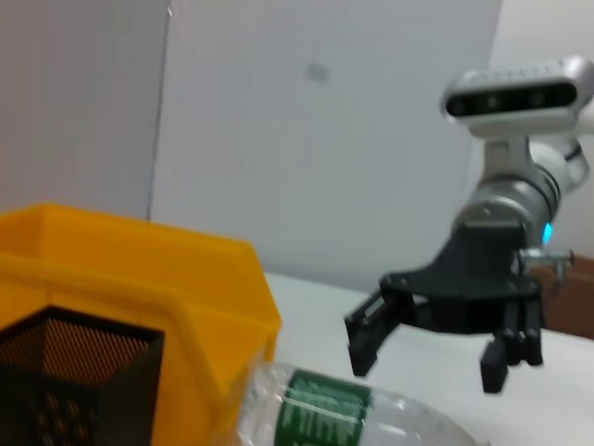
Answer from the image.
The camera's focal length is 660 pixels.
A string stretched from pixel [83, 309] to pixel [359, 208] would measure 49.9 cm.
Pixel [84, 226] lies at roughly 54.5 cm from the camera.
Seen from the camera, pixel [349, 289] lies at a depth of 83.7 cm.
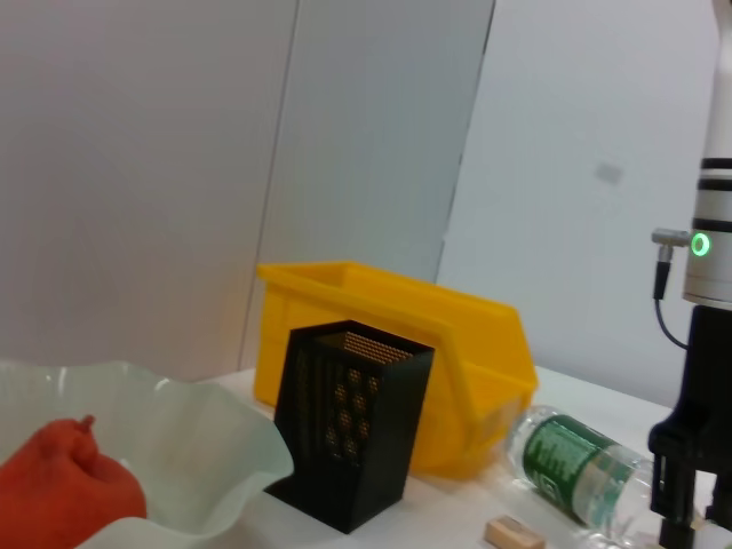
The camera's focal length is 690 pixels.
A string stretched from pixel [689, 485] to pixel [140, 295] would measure 40.7 cm.
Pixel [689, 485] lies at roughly 38.1 cm from the camera.
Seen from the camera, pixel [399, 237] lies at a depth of 89.7 cm.
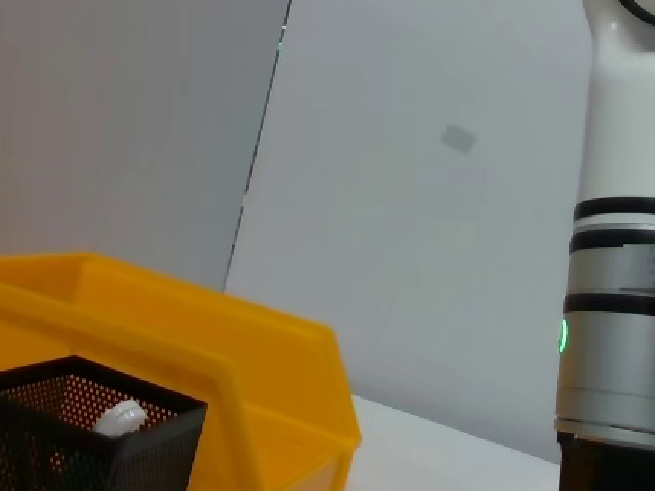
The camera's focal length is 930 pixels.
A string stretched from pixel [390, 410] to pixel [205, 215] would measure 25.3 cm.
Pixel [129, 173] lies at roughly 74.5 cm from the camera.
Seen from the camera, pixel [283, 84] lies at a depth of 93.8 cm.
